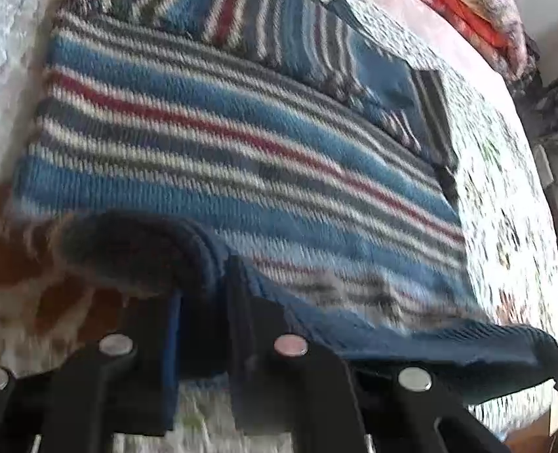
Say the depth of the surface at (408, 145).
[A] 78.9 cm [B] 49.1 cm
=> [B]
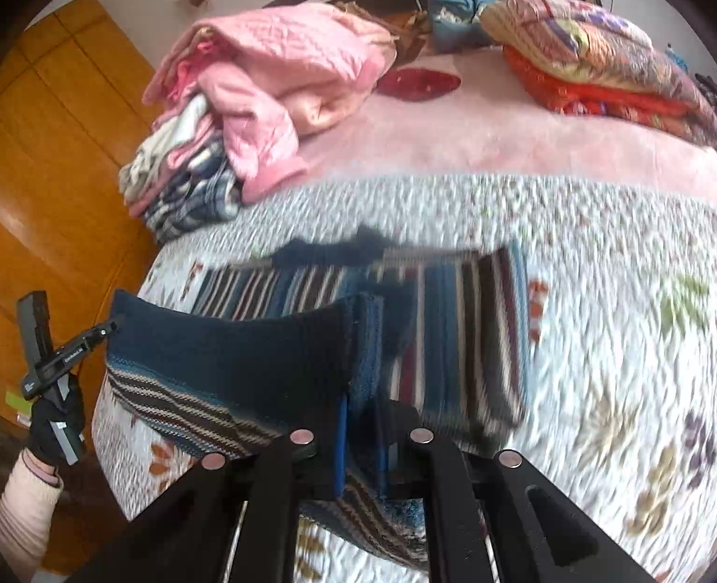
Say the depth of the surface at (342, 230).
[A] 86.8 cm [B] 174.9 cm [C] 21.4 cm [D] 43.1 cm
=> [D]
